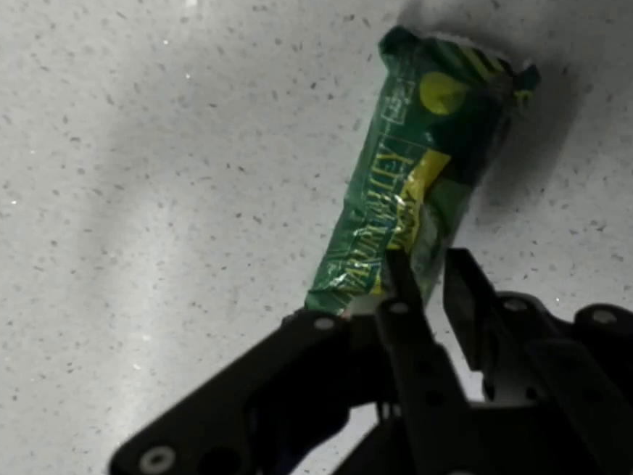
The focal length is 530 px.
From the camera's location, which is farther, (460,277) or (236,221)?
(236,221)

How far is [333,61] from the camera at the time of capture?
17.8 centimetres

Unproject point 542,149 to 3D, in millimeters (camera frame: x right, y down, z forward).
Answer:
(79, -31, 184)

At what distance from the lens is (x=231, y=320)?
22.2 centimetres

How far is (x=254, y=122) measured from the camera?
0.19 m

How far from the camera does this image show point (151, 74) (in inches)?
7.24

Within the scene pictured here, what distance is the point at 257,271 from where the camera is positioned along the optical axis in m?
0.21

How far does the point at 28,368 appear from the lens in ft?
0.79

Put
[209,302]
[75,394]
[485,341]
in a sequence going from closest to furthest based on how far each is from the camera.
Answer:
[485,341] < [209,302] < [75,394]

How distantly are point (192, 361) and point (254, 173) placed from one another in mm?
91

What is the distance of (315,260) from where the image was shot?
0.21 meters

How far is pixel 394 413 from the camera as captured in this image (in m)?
0.09

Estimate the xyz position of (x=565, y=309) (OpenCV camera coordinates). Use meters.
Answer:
(0.099, 0.029, 0.208)

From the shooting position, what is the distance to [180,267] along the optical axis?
0.21 m

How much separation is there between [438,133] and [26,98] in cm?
14.4

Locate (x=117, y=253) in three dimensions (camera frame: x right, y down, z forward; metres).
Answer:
(-0.079, 0.006, 0.213)

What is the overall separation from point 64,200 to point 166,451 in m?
0.15

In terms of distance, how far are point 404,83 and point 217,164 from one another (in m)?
0.08

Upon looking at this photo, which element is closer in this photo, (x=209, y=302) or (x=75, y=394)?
(x=209, y=302)

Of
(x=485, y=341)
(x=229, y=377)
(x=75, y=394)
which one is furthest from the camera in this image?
(x=75, y=394)

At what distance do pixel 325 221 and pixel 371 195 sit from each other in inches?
1.49

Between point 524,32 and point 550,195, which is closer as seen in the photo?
point 524,32
